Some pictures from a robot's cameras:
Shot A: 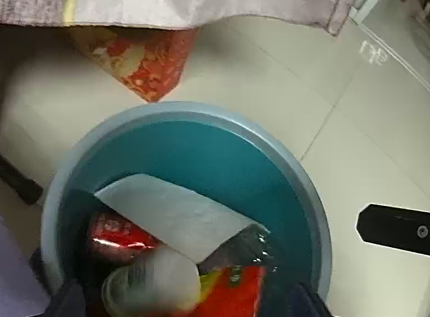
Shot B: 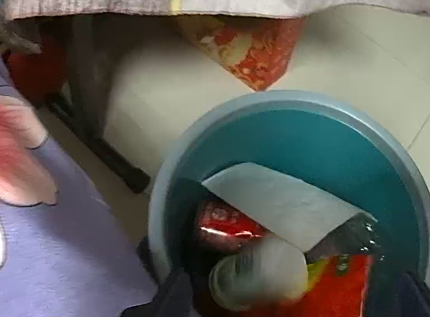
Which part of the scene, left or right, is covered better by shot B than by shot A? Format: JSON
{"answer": "left"}
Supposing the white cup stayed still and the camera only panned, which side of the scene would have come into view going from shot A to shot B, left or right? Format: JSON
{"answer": "left"}
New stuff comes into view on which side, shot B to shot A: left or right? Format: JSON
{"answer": "right"}
